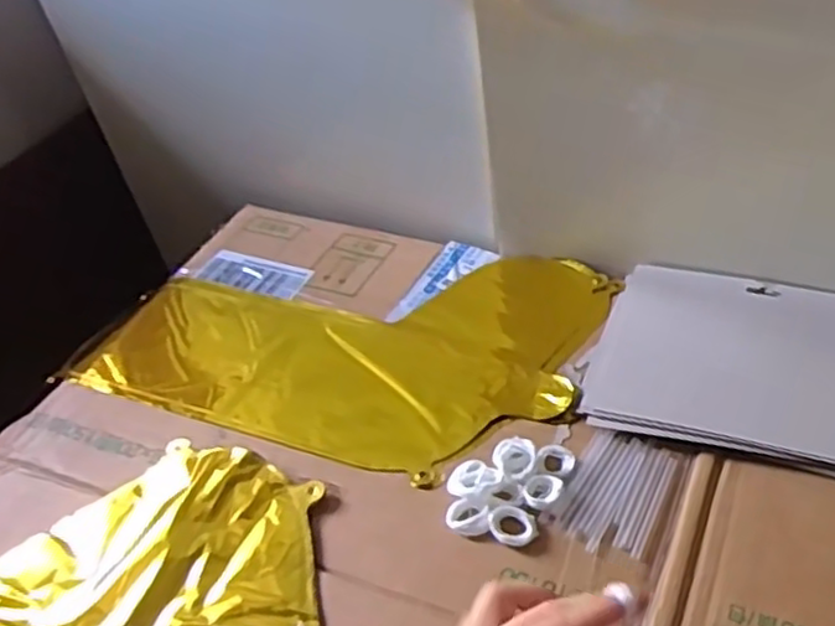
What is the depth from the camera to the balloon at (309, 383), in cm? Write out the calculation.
Edge pixels: (69, 379), (589, 343)
True size parallel to the image plane ~ 40.5 cm
Apparent size = sqrt((589 - 69)**2 + (379 - 343)**2) = 521 px
Focal length ~ 830 px
Distance from the camera = focal length * true size / apparent size = 830 * 40.5 / 521 = 64.5 cm
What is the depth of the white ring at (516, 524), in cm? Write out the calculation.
Edge pixels: (487, 527), (538, 527)
True size parallel to the image plane ~ 3.1 cm
Apparent size = 538 - 487 = 51 px
Distance from the camera = focal length * true size / apparent size = 830 * 3.1 / 51 = 50.5 cm
